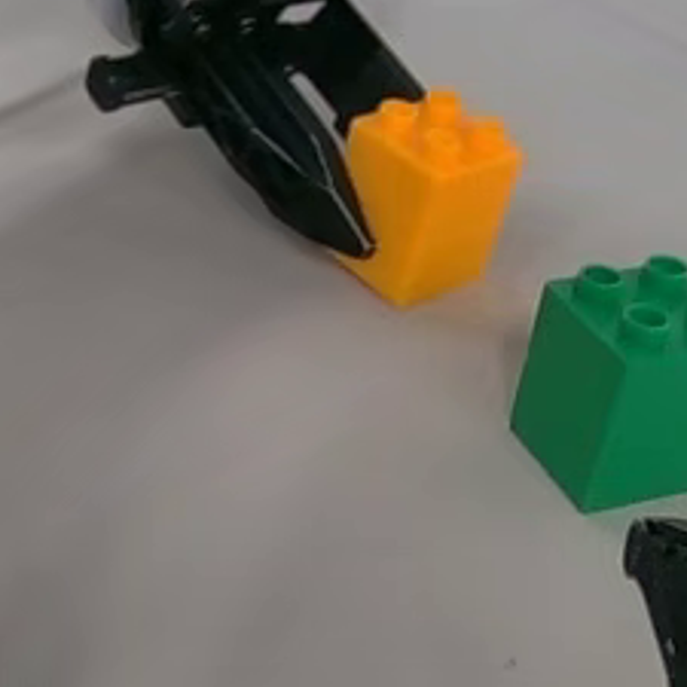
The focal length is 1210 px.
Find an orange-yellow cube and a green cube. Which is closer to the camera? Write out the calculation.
Orange-yellow cube: at (435, 166), depth ≈ 29.0 cm
Green cube: at (636, 377), depth ≈ 23.2 cm
Compare the depths: 23.2 < 29.0
Closer: green cube
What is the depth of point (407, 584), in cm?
23.4
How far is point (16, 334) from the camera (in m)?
0.299
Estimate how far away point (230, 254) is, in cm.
32.9
